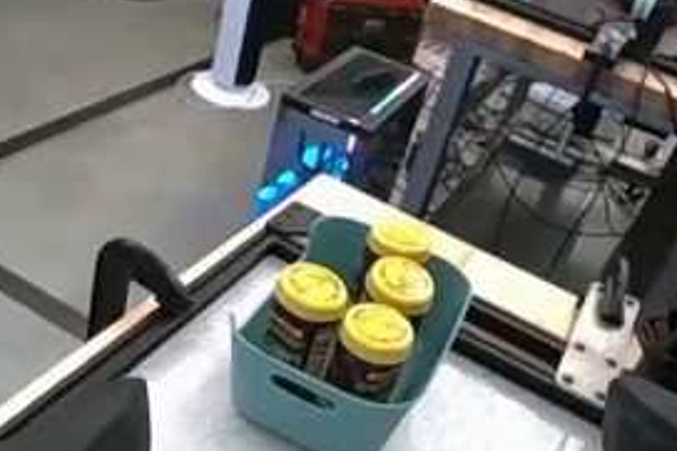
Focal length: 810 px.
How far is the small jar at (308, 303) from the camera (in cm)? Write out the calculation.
Actual size ≈ 7.1 cm
Edges: (289, 365), (320, 267)
Size in pixels = √((320 - 289)² + (365 - 267)²) = 103 px
Distance = focal length · actual size / size in pixels = 810 · 7.1 / 103 = 55.8 cm
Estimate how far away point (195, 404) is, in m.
0.592
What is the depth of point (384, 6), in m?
3.263
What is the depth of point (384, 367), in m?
0.530
